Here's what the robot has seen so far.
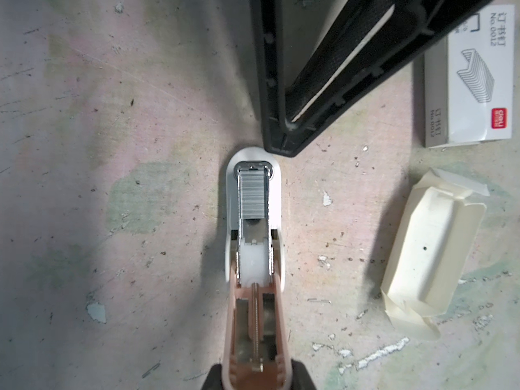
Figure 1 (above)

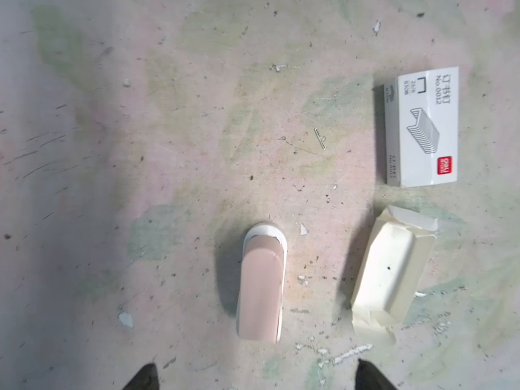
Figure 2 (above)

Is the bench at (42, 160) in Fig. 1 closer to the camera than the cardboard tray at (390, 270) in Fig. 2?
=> yes
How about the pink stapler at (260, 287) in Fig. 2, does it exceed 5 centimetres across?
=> no
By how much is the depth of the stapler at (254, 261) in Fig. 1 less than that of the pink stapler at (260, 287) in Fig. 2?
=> 2.4 centimetres
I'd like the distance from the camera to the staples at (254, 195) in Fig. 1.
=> 13.4 centimetres
